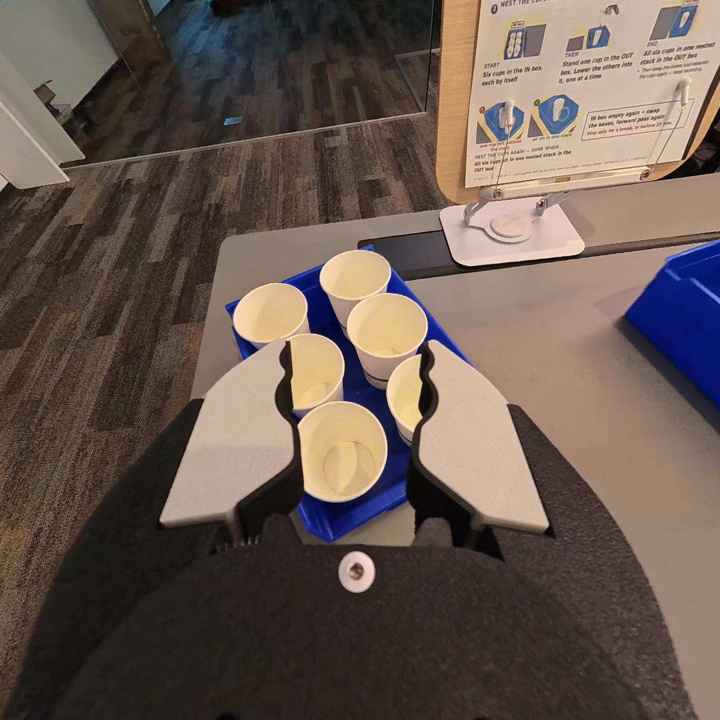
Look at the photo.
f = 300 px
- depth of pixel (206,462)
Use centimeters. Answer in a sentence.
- From the lens, pixel (206,462) is about 7.1 cm away.
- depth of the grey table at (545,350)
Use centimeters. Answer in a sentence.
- From the lens, the grey table at (545,350) is about 42.9 cm away.
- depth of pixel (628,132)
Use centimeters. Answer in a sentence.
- From the lens, pixel (628,132) is about 37.2 cm away.
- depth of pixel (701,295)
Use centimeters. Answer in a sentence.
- From the lens, pixel (701,295) is about 34.2 cm away.
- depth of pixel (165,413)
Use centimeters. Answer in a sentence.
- From the lens, pixel (165,413) is about 122.1 cm away.
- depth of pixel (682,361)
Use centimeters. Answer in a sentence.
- From the lens, pixel (682,361) is about 38.9 cm away.
